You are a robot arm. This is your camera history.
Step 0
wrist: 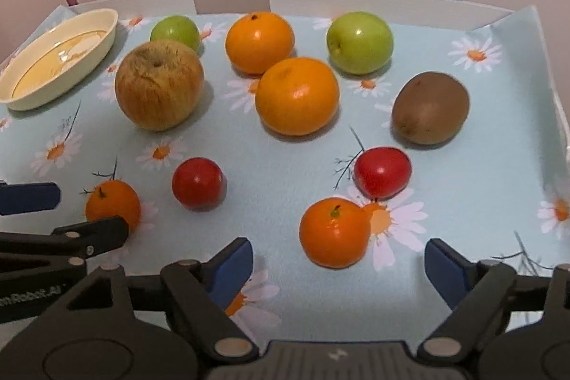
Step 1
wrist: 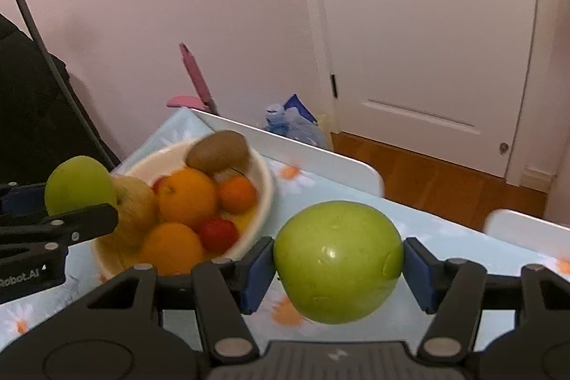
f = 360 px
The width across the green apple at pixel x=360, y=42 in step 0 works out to 5.5 centimeters.
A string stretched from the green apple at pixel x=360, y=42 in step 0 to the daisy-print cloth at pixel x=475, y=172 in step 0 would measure 13.2 centimeters.
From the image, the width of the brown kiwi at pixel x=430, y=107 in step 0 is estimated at 5.1 centimeters.
